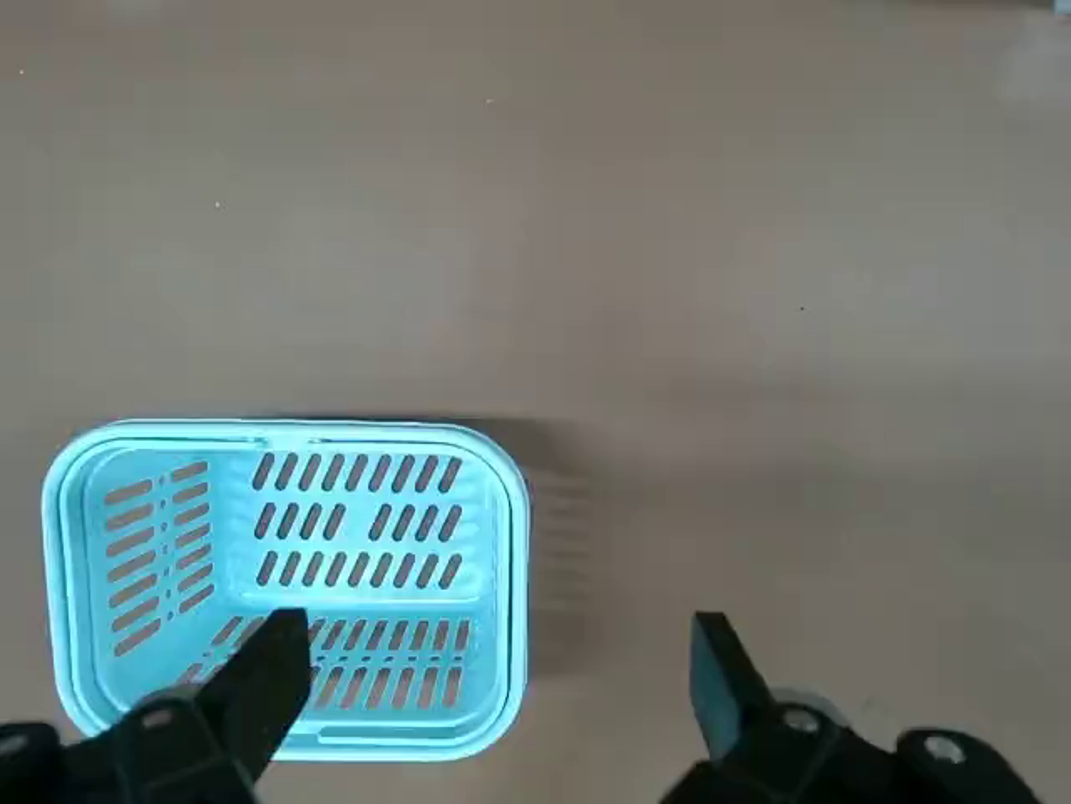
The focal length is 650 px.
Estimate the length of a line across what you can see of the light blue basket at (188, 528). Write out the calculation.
Actual size ≈ 32.3 cm
Opposite edges: (47, 590), (526, 590)
Apparent size = 526 - 47 = 479 px
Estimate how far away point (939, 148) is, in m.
0.571
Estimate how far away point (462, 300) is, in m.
0.586
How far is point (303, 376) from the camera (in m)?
0.594
